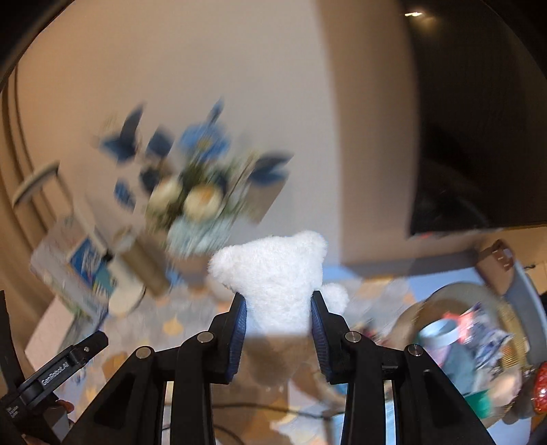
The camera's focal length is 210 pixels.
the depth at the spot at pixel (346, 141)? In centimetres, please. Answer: 27.6cm
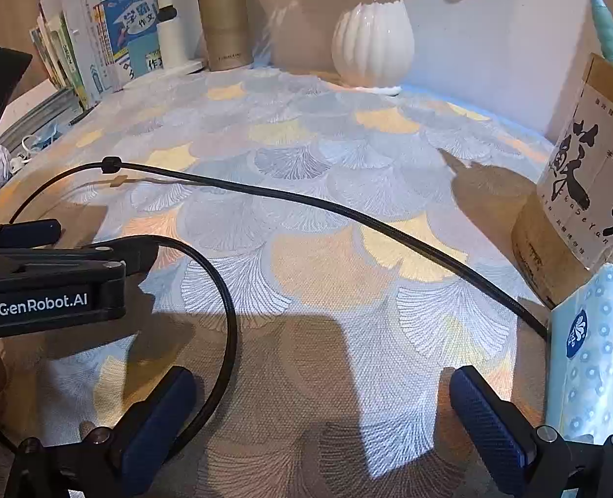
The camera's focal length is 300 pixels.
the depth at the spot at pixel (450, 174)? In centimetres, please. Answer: 18.4cm
